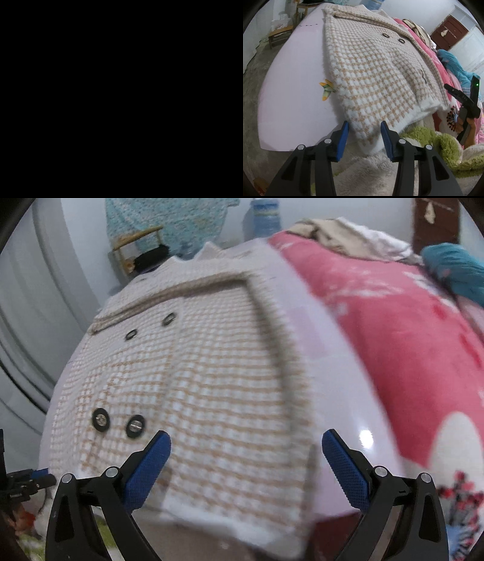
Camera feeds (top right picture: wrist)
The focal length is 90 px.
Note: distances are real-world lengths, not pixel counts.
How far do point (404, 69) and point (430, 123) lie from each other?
157 millimetres

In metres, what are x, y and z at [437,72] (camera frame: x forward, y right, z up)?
(0.265, 0.292, 0.112)

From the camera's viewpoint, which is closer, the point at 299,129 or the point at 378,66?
the point at 299,129

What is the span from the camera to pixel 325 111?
0.354 ft

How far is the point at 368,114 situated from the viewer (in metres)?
0.114

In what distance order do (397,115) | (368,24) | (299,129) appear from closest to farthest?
(299,129) < (397,115) < (368,24)

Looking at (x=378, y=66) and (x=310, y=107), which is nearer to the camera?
(x=310, y=107)

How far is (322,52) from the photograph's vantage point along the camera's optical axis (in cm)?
13.5

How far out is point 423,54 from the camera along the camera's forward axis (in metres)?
0.305

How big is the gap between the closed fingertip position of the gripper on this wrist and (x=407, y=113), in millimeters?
72

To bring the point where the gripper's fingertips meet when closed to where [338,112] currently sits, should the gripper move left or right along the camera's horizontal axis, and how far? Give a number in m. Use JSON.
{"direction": "left", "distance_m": 0.031}

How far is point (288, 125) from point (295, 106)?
0.025 metres

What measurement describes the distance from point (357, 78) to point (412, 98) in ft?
0.330

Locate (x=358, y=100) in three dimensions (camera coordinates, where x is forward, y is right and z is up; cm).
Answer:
(11.5, -0.6, 0.1)

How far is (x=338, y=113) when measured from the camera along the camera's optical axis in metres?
0.113

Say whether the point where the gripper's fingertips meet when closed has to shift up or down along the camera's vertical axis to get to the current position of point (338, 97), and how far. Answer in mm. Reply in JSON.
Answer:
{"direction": "up", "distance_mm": 40}

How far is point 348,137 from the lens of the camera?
11.0 centimetres

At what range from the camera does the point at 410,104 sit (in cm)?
14.3

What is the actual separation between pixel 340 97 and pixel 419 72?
170mm

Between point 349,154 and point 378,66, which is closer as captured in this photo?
point 349,154

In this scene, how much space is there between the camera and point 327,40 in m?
0.139

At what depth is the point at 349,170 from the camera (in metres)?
0.094

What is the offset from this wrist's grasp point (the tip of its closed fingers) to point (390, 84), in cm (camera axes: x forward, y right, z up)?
(1.5, 4.4, 6.2)

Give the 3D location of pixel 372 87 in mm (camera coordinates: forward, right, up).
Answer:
(133, 12, 20)

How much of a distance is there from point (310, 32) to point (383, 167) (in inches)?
11.57

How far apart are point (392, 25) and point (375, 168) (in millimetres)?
433

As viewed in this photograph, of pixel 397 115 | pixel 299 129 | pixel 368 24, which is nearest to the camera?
pixel 299 129
